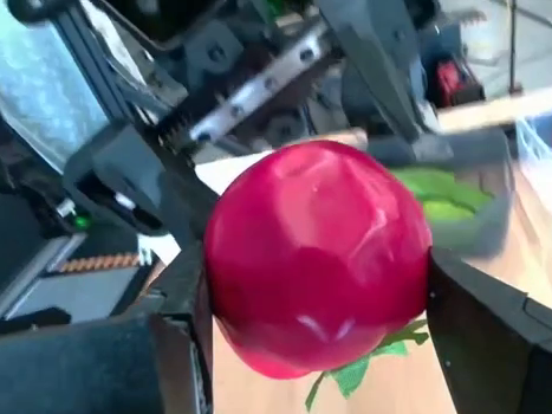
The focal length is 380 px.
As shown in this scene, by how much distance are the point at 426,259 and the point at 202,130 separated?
12.4 centimetres

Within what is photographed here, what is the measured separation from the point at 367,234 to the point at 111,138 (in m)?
0.130

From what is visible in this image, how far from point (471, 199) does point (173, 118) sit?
0.328 m

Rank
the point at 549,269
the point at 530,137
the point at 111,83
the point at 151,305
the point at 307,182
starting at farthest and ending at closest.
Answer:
1. the point at 111,83
2. the point at 530,137
3. the point at 549,269
4. the point at 307,182
5. the point at 151,305

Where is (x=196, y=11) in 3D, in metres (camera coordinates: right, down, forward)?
(-0.034, -0.084, 0.166)

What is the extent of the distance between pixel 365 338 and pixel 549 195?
444 mm

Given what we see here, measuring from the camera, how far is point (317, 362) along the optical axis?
0.300 feet

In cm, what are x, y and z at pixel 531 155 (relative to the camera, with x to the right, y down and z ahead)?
(30.2, -6.1, 43.3)

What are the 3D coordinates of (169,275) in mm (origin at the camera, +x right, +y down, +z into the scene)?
(-22, 14, 83)

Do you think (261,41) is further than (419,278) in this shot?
Yes

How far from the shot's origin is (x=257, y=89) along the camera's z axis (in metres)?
0.175

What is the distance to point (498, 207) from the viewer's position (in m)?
0.381

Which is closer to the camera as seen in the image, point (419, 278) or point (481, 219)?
point (419, 278)

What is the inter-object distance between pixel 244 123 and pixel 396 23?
3.22 inches

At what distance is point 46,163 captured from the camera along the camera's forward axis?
0.661 metres

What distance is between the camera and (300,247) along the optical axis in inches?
3.36

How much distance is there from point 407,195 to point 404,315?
0.100ft

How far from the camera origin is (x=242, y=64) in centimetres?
17.4

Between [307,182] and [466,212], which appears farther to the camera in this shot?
[466,212]

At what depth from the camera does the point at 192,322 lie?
70 mm

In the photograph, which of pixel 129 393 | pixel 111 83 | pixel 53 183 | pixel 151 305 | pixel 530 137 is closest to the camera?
pixel 129 393

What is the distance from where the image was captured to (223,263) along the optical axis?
0.300 ft

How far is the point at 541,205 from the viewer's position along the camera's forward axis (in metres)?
0.420
